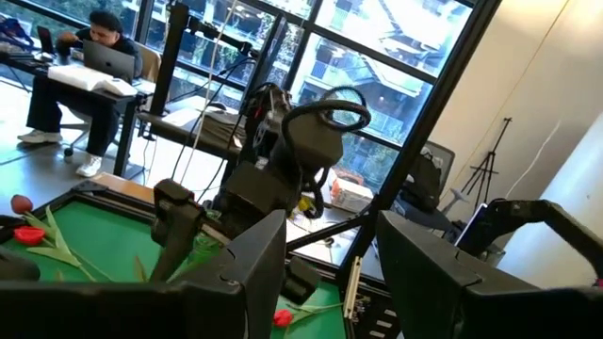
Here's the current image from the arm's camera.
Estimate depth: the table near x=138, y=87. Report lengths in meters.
2.07 meters.
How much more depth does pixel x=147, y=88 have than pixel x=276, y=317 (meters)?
1.52 meters.
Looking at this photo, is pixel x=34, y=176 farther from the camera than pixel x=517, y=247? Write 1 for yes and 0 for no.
0
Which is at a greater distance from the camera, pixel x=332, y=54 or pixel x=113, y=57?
Pixel x=332, y=54.
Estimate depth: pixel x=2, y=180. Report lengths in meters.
1.87 meters.
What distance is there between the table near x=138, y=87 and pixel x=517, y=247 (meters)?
3.66 meters.
